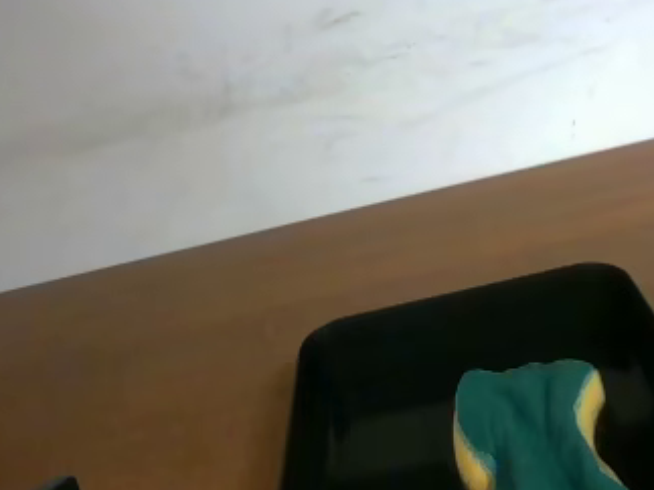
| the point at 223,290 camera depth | 22.3 inches |
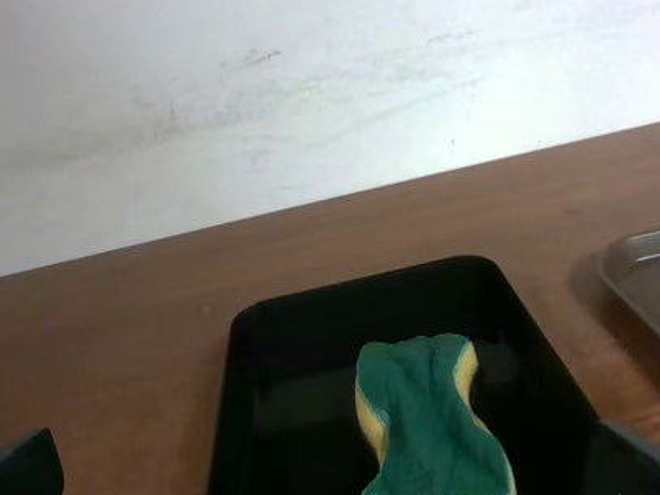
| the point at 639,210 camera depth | 18.1 inches |
